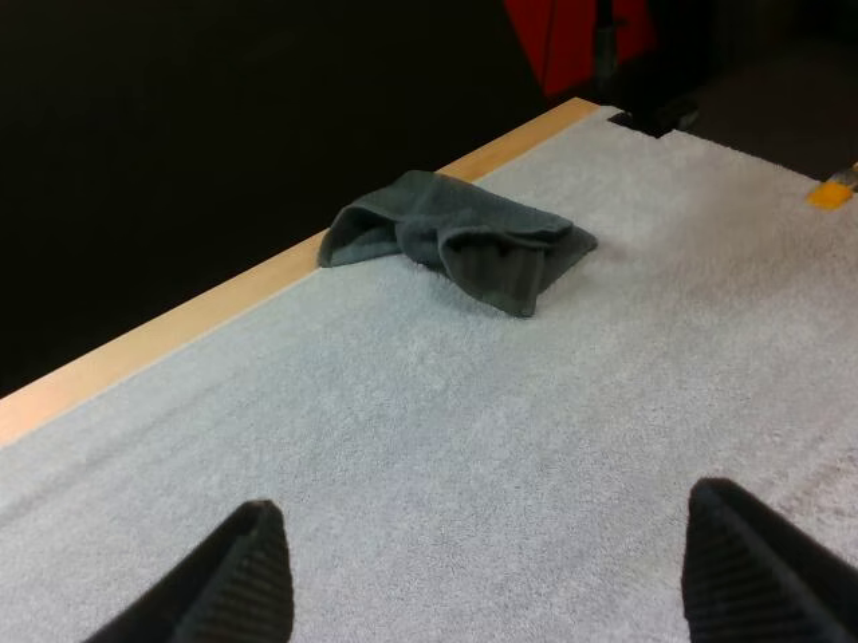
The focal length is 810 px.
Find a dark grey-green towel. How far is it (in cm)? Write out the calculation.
Location: (502, 248)
Endpoints: (342, 210), (567, 267)
Apparent size = sqrt((567 - 342)^2 + (267 - 210)^2) = 232 px
Real size: about 20.6 cm
Depth = focal length * real size / apparent size = 810 * 20.6 / 232 = 71.9 cm
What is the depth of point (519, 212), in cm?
69.6
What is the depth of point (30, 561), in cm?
53.2
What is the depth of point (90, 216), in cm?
100.4
